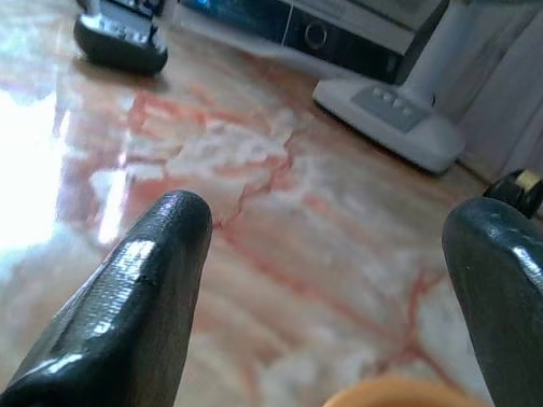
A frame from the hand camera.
Work out how far point (389,9) is from the camera's viewpoint. (in metres) Reply in plain English.
Roughly 0.888 metres from the viewpoint.

What's the range from the camera to point (293,38), in metres? Reply in plain English.
The depth is 0.858 metres.

Point (92,238): less than 0.38 metres from camera? (Y/N)
Y.

How far into the scene is point (149,141), counting from the camera, in metres? Reply in plain English.
Point (149,141) sits about 0.342 metres away.

In this image, which is closer: point (404,158) or point (195,182)? Reply in plain English.
Point (195,182) sits closer.

Please report the distance between the lens and point (110,225). (in metres) Reply in plain English.
I'd estimate 0.244 metres.

How distant is point (389,9) from point (293,38), in metres? Reply in plain English.
About 0.220 metres apart.

